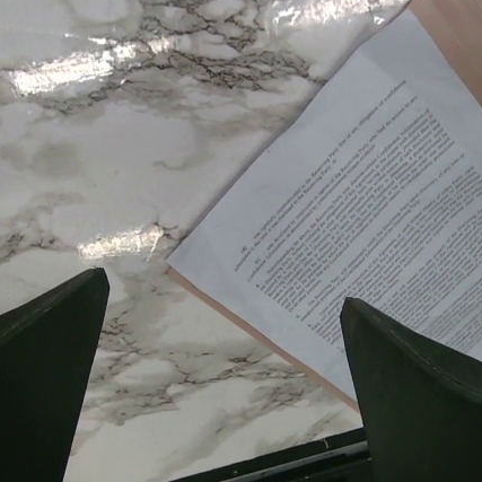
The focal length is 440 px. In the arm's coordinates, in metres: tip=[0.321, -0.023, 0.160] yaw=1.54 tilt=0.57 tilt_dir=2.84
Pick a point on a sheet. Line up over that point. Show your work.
Sheet: pixel (393, 199)
Spot straight below the gripper: (189, 200)
Error right in the picture ≈ 0.141 m
Error up in the picture ≈ -0.005 m
Picture right, in the arm's axes = (cos(yaw), sin(yaw)) = (cos(1.54), sin(1.54)) = (0.031, 1.000)
Picture up, in the arm's axes = (-sin(yaw), cos(yaw)) = (-1.000, 0.031)
Move = error right * picture right + error up * picture up = 0.141 * (0.031, 1.000) + (-0.005) * (-1.000, 0.031) = (0.009, 0.141) m
Target = tip + move = (0.321, -0.023) + (0.009, 0.141) = (0.330, 0.118) m
Distance to move = sqrt(0.009^2 + 0.141^2) = 0.141 m
Lined up already (within 0.02 m)? 0.141 >= 0.02, so no
